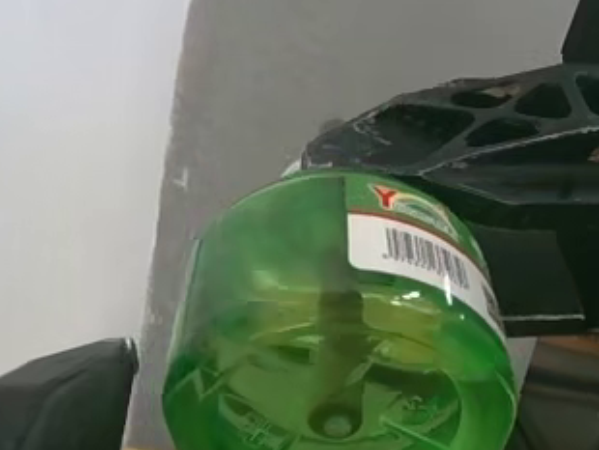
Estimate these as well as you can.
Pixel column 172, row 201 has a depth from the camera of 68.3 centimetres.
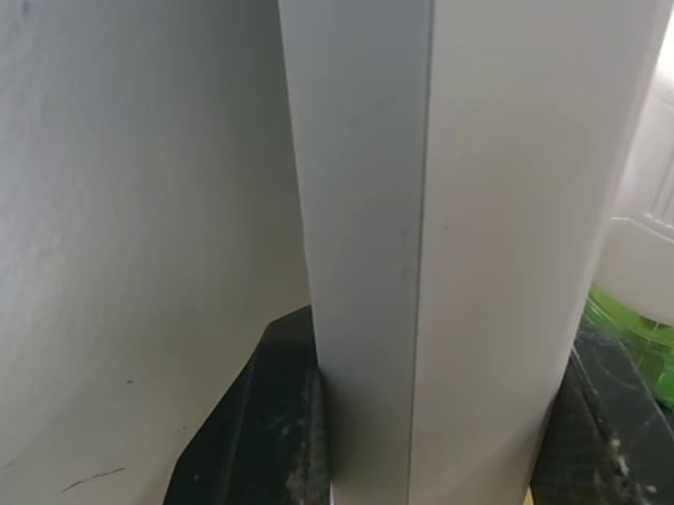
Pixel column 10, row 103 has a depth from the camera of 7.1 centimetres.
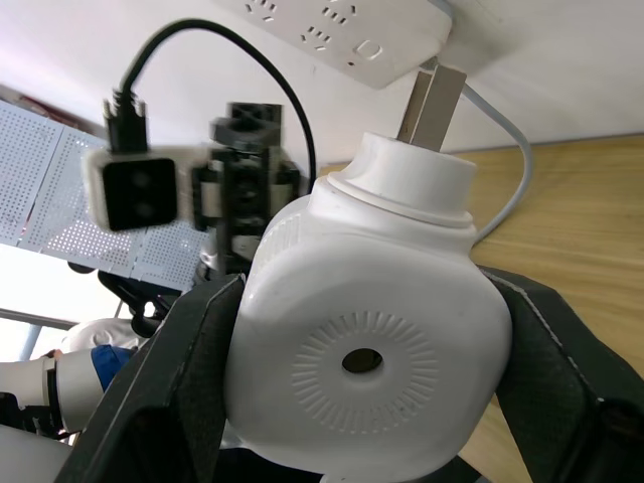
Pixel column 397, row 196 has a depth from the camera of 7.8 centimetres.
